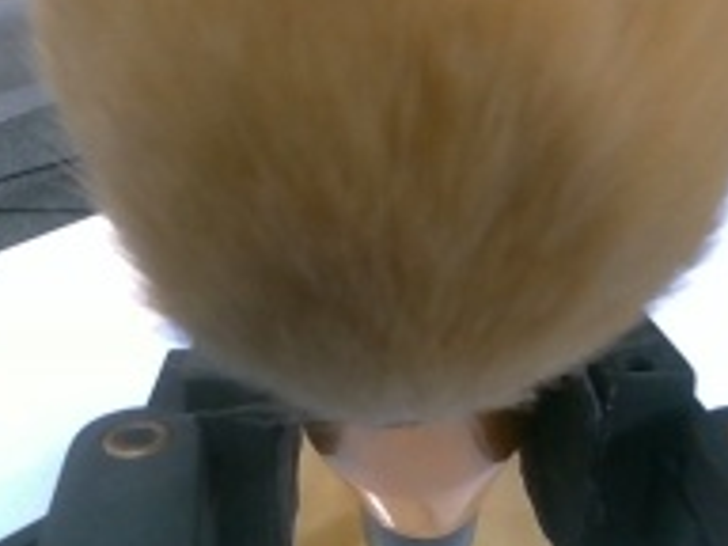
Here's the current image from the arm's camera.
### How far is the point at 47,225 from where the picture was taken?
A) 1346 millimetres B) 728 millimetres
A)

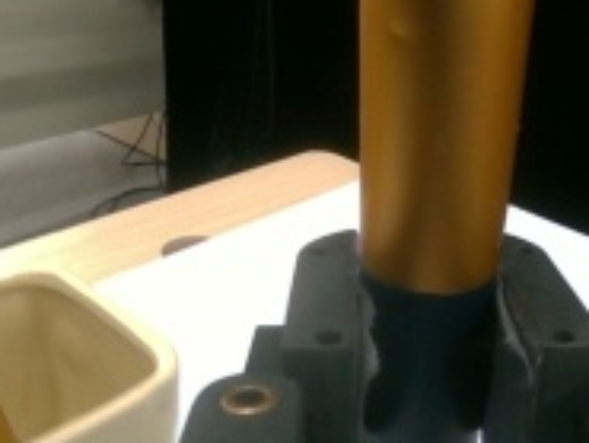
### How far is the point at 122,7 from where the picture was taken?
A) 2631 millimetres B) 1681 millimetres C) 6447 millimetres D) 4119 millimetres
B)

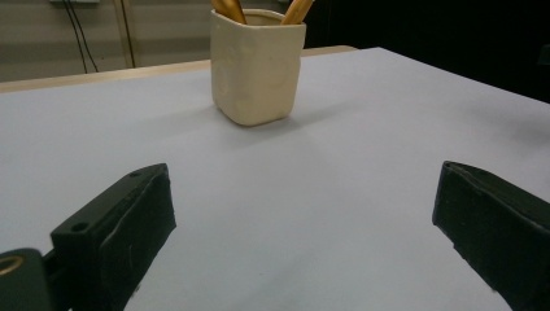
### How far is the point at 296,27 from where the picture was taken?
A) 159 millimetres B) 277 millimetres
B)

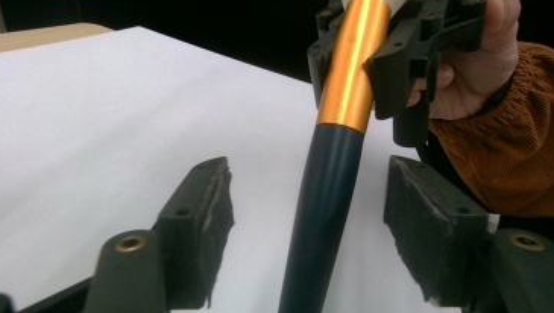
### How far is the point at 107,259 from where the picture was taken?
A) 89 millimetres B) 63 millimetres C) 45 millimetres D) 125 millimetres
B)

